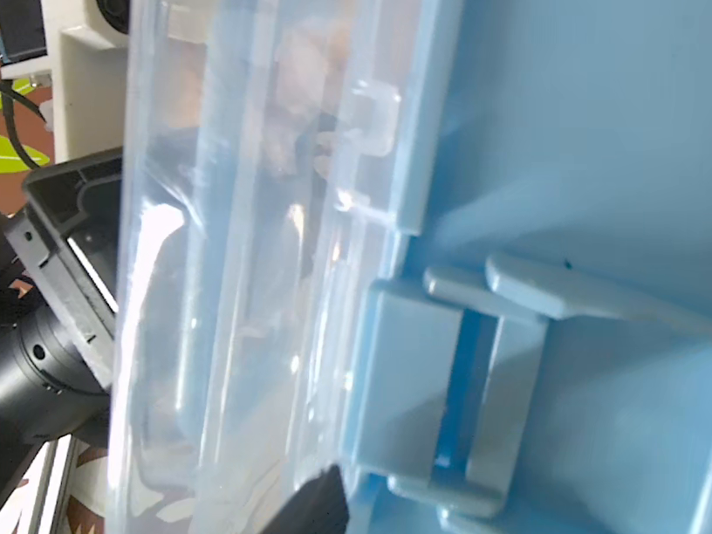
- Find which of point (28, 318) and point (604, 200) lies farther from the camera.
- Point (28, 318).
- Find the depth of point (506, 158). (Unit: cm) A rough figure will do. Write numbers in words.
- Eight centimetres.
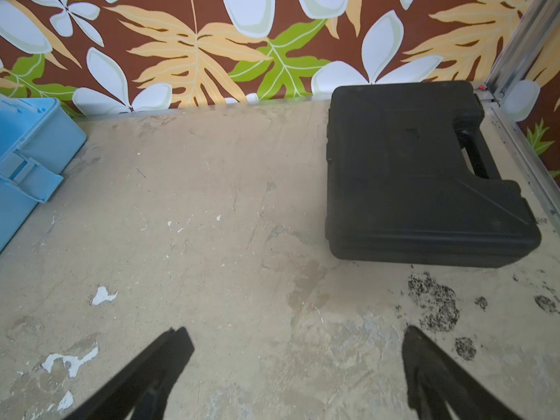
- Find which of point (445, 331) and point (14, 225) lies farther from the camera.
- Point (14, 225).
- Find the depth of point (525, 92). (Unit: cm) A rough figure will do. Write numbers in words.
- Thirty-nine centimetres.
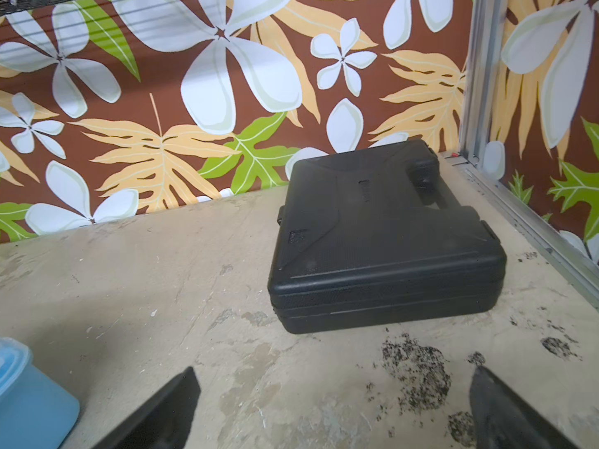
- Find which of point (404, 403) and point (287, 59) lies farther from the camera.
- Point (287, 59).
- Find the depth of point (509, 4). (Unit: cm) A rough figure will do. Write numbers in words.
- Thirty-six centimetres.
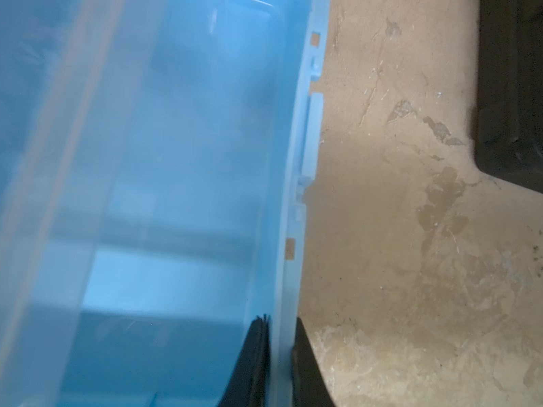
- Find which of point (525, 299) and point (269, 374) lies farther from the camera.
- Point (525, 299).
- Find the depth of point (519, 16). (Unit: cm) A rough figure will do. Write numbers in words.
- Eighteen centimetres.
